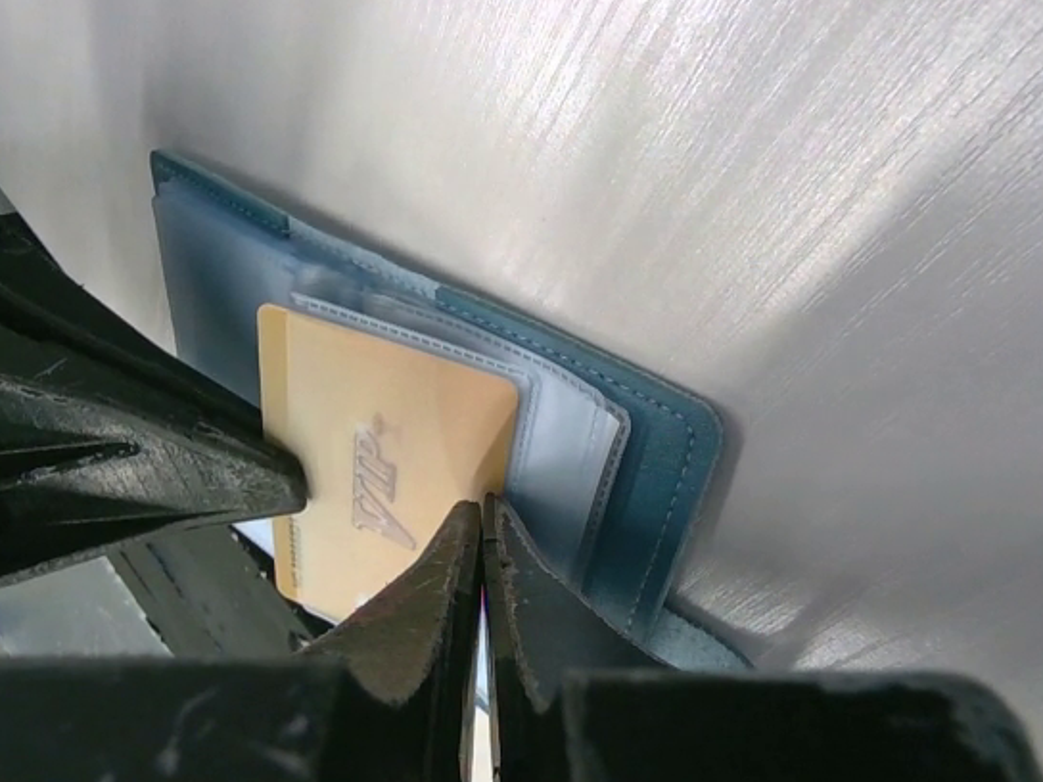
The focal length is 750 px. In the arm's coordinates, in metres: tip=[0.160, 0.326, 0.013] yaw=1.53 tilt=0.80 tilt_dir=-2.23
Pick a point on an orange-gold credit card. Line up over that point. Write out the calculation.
Orange-gold credit card: pixel (372, 453)
Going straight down, the gripper lands at: (500, 504)
Offset right in the picture: about -0.024 m
Offset up in the picture: about 0.008 m
Picture right, in the arm's axes = (cos(yaw), sin(yaw)) = (cos(1.53), sin(1.53)) = (0.041, 0.999)
Picture up, in the arm's axes = (-sin(yaw), cos(yaw)) = (-0.999, 0.041)
Move = offset right * picture right + offset up * picture up = -0.024 * (0.041, 0.999) + 0.008 * (-0.999, 0.041) = (-0.009, -0.024) m
Target = tip + move = (0.160, 0.326) + (-0.009, -0.024) = (0.151, 0.302) m
Distance to move = sqrt((-0.009)^2 + (-0.024)^2) = 0.026 m
Lined up already (within 0.02 m)? 0.026 >= 0.02, so no
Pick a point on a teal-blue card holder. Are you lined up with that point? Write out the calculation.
Teal-blue card holder: pixel (668, 466)
Going straight down, the gripper lands at: (500, 504)
Offset right in the picture: about 0.037 m
Offset up in the picture: about 0.025 m
Picture right, in the arm's axes = (cos(yaw), sin(yaw)) = (cos(1.53), sin(1.53)) = (0.041, 0.999)
Picture up, in the arm's axes = (-sin(yaw), cos(yaw)) = (-0.999, 0.041)
Move = offset right * picture right + offset up * picture up = 0.037 * (0.041, 0.999) + 0.025 * (-0.999, 0.041) = (-0.023, 0.038) m
Target = tip + move = (0.160, 0.326) + (-0.023, 0.038) = (0.137, 0.364) m
Distance to move = sqrt((-0.023)^2 + 0.038^2) = 0.044 m
Lined up (within 0.02 m)? 0.044 >= 0.02, so no
